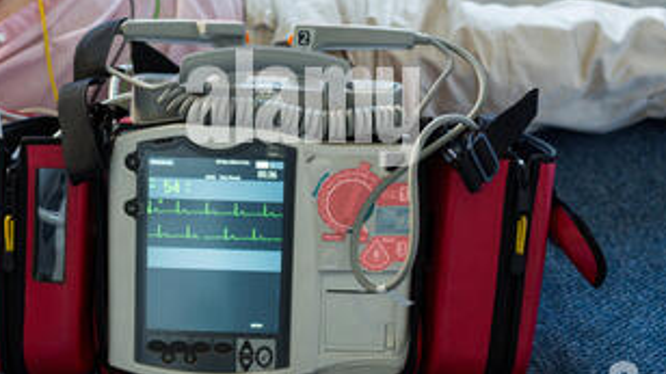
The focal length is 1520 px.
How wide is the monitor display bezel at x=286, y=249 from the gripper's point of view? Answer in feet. 0.5
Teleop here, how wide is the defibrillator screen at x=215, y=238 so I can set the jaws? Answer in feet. 0.5
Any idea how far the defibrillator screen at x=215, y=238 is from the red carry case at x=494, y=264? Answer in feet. 0.9
